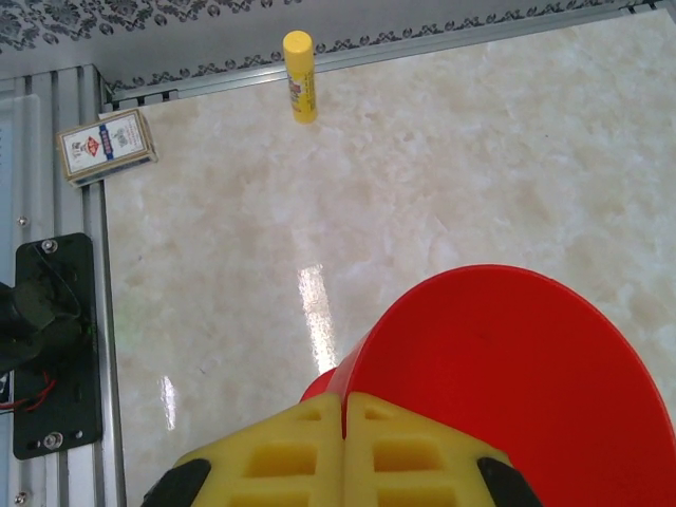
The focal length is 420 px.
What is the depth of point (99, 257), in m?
0.412
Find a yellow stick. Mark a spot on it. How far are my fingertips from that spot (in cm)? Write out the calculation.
Where the fingertips would meet: pixel (341, 414), depth ≈ 9.3 cm
Yellow stick: pixel (299, 76), depth ≈ 39.5 cm
Forward = object depth - fingertip depth = 39.5 - 9.3 = 30.2 cm
Right of the fingertips ≈ -3.8 cm
Down from the fingertips ≈ -20.8 cm
Distance = √(forward² + right² + down²) = √(30.2² + (-3.8)² + (-20.8)²) = 36.9 cm
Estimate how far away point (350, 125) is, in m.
0.463
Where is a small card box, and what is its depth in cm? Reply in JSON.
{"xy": [106, 146], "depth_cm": 43.0}
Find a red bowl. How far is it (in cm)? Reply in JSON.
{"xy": [507, 370], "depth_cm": 14.1}
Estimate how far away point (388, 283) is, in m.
0.406
